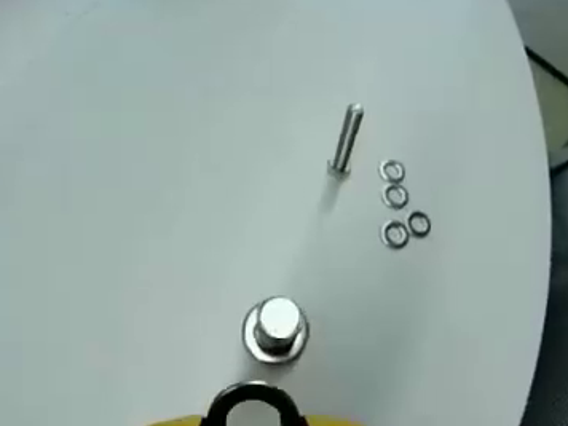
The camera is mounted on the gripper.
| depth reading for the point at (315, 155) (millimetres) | 244 |
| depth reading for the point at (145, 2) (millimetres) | 350 |
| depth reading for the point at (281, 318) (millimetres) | 130 |
